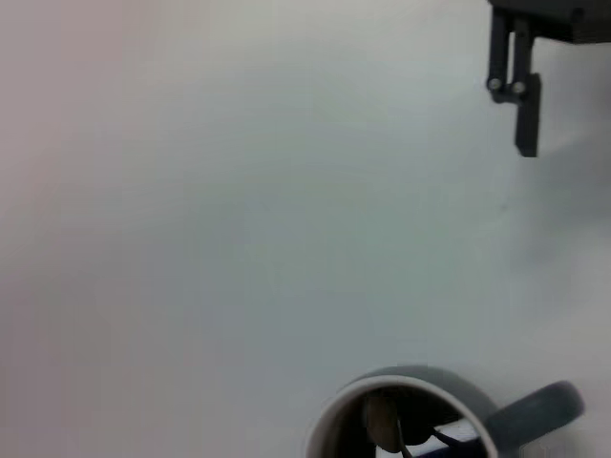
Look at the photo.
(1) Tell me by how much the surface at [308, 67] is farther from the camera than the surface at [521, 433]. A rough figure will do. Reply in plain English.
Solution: Close to 12 cm.
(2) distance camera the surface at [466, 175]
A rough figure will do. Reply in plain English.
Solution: Close to 31 cm.
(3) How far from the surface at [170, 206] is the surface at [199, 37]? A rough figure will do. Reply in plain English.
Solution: It comes to 13 cm.
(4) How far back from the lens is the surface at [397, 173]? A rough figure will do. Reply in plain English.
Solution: 33 cm or so.
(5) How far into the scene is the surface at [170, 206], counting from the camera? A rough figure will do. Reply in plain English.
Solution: Estimated at 38 cm.
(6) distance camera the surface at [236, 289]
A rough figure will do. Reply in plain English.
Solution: Approximately 34 cm.
